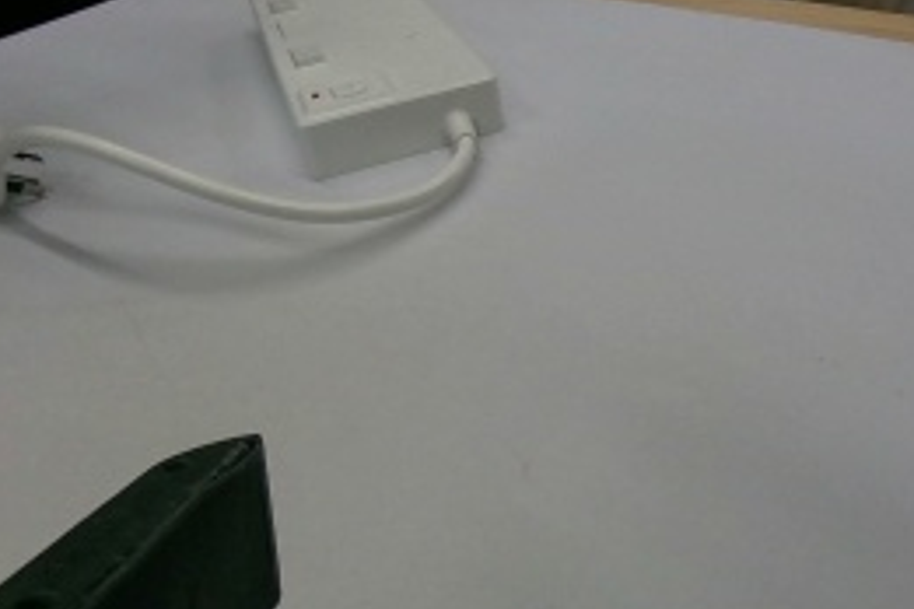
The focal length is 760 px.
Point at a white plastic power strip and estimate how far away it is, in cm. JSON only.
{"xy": [376, 64], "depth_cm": 34.1}
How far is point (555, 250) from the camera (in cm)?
26.6
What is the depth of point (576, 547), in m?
0.179
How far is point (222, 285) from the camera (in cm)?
27.0
